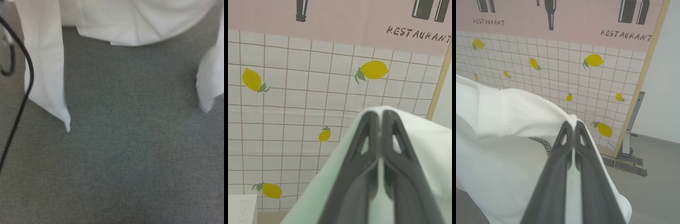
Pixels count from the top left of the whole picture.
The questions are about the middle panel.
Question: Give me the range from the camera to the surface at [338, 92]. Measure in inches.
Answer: approx. 26.2 inches

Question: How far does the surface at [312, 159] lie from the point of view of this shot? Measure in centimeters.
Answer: approx. 75.5 centimeters

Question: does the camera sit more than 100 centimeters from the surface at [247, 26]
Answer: no

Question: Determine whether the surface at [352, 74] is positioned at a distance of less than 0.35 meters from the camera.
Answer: no

